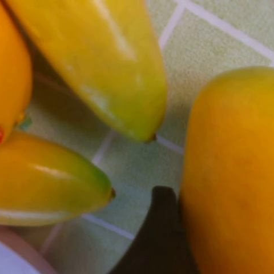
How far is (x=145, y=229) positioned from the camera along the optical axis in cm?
8.2

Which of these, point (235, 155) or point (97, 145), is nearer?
point (235, 155)

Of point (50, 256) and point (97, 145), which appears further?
point (50, 256)

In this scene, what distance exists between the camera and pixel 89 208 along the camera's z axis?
5.05 inches

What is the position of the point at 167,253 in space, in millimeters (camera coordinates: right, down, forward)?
(6, 24, 70)

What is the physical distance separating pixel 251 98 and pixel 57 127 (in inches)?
3.12

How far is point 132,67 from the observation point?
98mm

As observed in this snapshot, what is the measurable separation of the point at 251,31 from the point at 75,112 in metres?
0.070

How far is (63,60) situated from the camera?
0.097 m

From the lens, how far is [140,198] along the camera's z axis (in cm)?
14.8

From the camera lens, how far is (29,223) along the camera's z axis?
0.123 metres

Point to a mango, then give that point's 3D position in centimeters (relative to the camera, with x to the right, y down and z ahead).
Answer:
(254, 172), at (2.7, 0.8, 8.1)

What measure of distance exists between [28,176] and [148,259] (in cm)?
6.2

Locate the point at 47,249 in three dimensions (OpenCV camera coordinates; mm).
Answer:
(-42, 53, 162)

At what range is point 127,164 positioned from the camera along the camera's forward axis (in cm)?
14.1

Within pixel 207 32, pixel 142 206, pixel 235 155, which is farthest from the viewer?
pixel 142 206

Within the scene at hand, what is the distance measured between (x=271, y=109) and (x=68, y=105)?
0.256 ft

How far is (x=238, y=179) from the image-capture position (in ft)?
0.272
